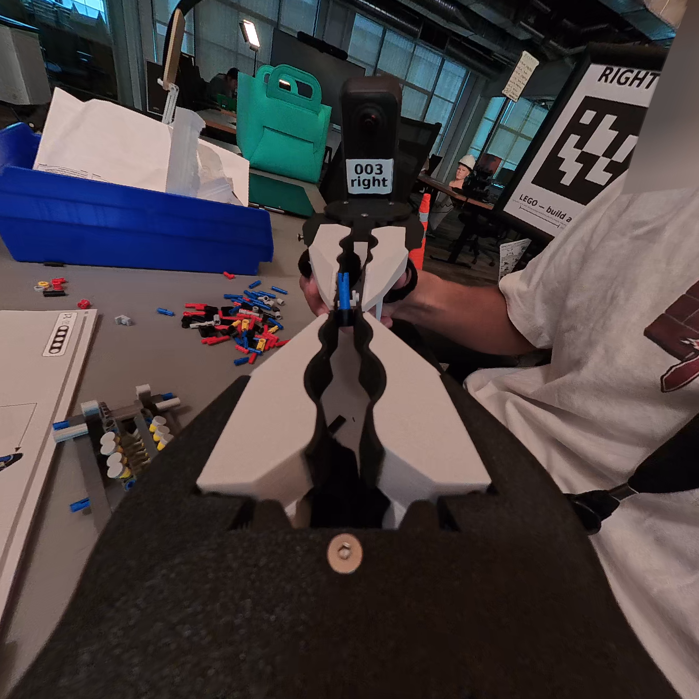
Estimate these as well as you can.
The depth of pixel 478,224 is 137.2 in.
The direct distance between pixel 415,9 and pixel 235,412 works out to 276.4 in.
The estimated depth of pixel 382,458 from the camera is 2.8 in.
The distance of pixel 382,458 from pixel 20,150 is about 23.1 in.
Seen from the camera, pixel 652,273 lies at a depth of 8.9 in.
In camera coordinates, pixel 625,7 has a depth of 113.7 in.
